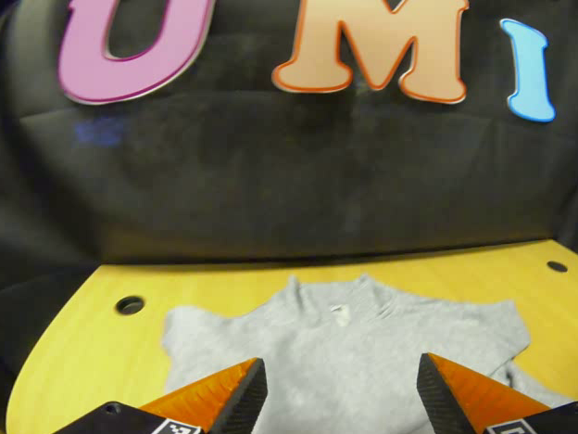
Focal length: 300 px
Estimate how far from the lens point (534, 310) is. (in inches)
Approx. 12.2in
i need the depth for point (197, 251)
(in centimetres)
Approx. 46.4cm
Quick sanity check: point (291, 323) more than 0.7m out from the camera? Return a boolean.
False
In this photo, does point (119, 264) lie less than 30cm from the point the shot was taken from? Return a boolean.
False
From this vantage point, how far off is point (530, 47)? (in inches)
Approx. 14.0in
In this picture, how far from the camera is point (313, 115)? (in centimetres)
Approx. 39.3cm
